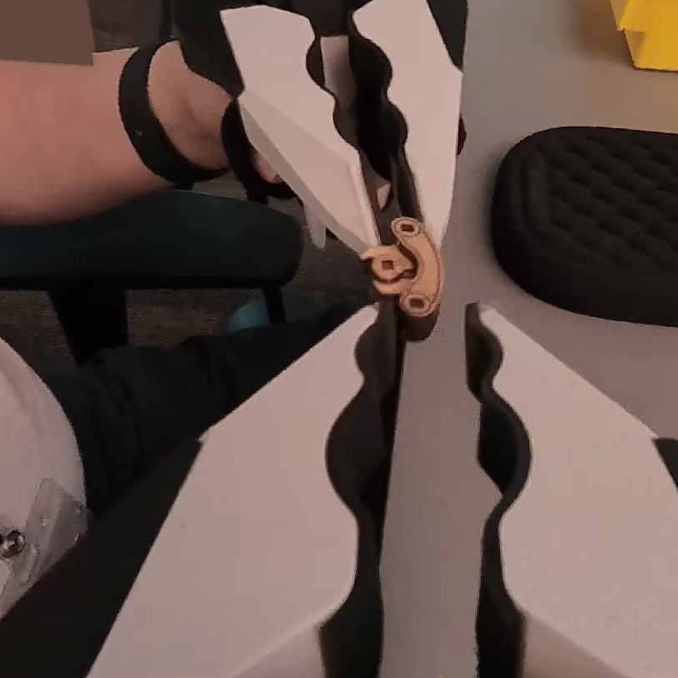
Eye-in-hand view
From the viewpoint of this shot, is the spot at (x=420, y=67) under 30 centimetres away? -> yes
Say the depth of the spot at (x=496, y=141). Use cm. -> It's about 36.5 centimetres away.
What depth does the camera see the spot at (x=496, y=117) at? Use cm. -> Approximately 38.0 centimetres.
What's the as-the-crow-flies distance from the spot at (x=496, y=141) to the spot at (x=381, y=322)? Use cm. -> 27.8 centimetres or so.
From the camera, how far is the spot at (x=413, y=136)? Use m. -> Somewhere near 0.177 metres.
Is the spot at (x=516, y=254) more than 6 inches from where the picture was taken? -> yes
